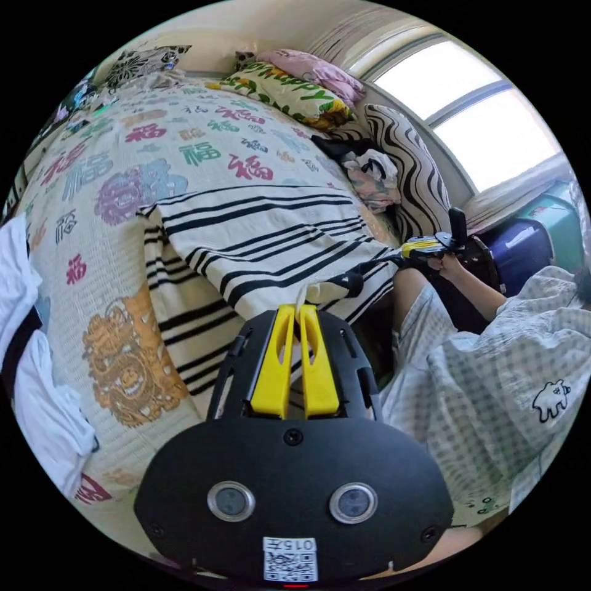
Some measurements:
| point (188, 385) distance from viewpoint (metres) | 0.192 |
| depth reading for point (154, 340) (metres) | 0.189 |
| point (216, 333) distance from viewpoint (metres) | 0.236 |
